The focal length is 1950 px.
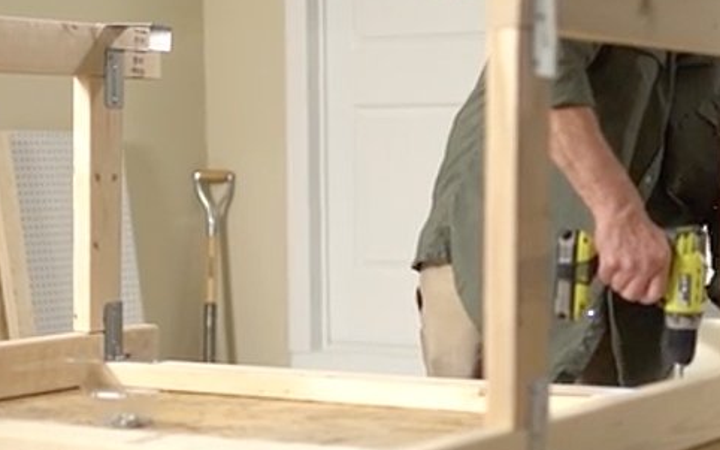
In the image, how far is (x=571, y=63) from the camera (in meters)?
2.89

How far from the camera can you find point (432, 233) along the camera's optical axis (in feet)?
11.5

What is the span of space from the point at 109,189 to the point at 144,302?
331cm

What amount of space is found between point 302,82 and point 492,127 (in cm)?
440

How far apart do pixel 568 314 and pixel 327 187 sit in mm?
3992

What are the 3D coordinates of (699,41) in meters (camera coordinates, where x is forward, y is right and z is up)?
(2.16, 0.38, 0.21)

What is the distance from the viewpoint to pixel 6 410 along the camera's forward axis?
2.62 m

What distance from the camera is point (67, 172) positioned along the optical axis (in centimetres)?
578

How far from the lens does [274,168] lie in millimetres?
6322

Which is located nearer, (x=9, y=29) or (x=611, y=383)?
(x=9, y=29)

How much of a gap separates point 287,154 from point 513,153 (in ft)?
14.6

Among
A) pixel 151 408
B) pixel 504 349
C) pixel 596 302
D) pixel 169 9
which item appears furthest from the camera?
pixel 169 9

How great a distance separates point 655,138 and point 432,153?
276cm

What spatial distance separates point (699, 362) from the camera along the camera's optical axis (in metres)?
5.00

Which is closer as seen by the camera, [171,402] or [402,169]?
[171,402]

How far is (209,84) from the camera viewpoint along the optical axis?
21.2 ft

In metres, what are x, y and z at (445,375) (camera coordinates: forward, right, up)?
(3.56, 0.16, -0.28)

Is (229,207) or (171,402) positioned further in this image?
(229,207)

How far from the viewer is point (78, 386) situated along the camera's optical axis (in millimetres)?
2827

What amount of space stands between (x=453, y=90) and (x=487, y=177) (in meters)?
4.07

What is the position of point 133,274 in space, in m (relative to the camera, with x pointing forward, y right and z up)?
(5.97, -0.69, -0.15)

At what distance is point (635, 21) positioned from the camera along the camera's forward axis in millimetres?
2002

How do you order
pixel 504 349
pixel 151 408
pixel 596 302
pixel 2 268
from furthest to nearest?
1. pixel 2 268
2. pixel 596 302
3. pixel 151 408
4. pixel 504 349
